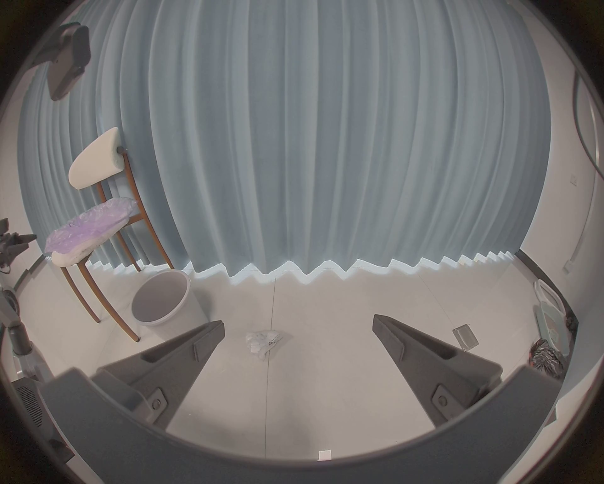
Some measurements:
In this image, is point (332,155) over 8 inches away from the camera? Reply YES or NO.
YES.
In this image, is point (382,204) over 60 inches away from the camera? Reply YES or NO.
NO.
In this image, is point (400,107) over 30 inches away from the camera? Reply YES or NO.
NO.
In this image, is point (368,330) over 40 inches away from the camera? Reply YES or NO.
NO.
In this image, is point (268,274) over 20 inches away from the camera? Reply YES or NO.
YES.
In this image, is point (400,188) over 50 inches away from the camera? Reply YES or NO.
NO.
